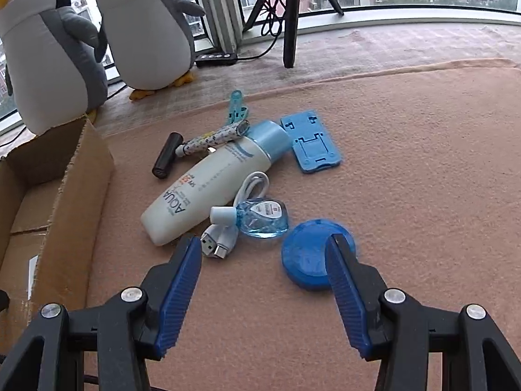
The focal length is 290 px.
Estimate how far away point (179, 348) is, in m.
0.157
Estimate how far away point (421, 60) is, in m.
0.361
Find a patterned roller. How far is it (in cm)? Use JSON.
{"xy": [210, 140], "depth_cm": 25.4}
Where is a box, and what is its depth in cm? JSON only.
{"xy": [43, 196], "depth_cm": 27.8}
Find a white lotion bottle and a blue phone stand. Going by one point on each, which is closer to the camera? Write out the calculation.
White lotion bottle: at (210, 185), depth ≈ 22.2 cm
Blue phone stand: at (310, 145), depth ≈ 26.2 cm
Depths: 22.2 < 26.2
Answer: white lotion bottle
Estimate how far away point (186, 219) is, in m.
0.211
